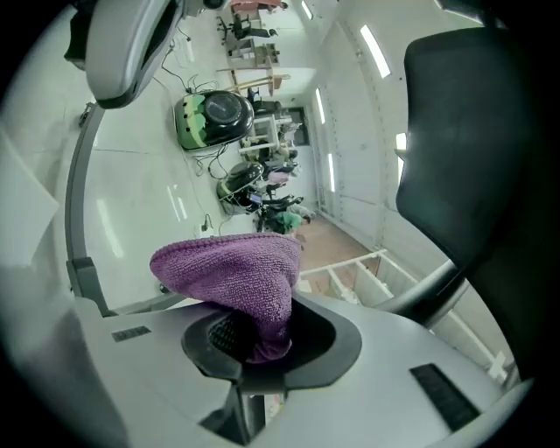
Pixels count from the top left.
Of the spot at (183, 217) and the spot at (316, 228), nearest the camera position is the spot at (183, 217).
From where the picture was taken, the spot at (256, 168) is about 102.8 cm away.
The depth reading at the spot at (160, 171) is 41.6 cm.
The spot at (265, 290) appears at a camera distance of 7.1 cm.
